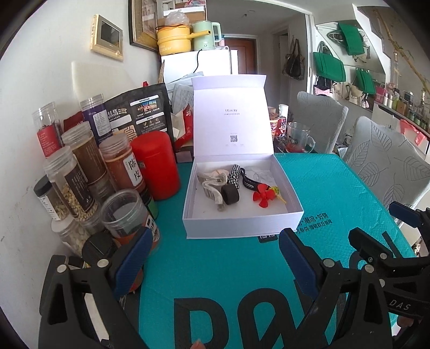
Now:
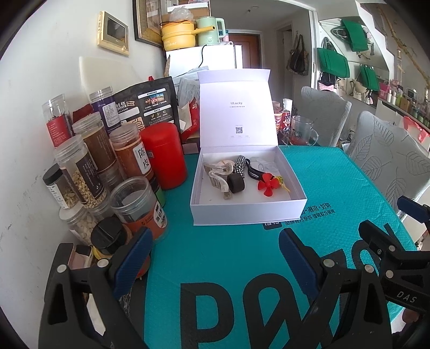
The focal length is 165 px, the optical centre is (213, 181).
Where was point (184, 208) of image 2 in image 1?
[177, 220]
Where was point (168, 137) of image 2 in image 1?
[160, 147]
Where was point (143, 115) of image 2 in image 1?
[135, 123]
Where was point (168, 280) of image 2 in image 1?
[161, 295]
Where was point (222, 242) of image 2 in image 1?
[216, 256]
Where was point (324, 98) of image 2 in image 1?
[320, 102]
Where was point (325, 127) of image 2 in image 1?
[321, 132]
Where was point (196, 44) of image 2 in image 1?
[192, 49]
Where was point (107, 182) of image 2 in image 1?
[98, 194]
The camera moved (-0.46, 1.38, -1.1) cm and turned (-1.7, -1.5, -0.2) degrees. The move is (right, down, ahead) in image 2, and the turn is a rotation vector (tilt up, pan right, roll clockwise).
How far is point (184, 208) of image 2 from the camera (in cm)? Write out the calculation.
Same point in image 1: (177, 220)
Lens distortion: small
Corrected for the turn = (177, 220) rotated by (1.7, 1.5, 0.2) degrees = (182, 215)
Parallax in y = 215 − 208 = 7 px, too small to triangulate
Depth by eye ≈ 35.9 cm
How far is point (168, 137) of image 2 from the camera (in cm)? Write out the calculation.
Same point in image 1: (160, 147)
Lens distortion: small
Corrected for the turn = (160, 147) rotated by (1.7, 1.5, 0.2) degrees = (165, 142)
Parallax in y = 142 − 137 = 5 px, too small to triangulate
Depth by eye ≈ 34.3 cm
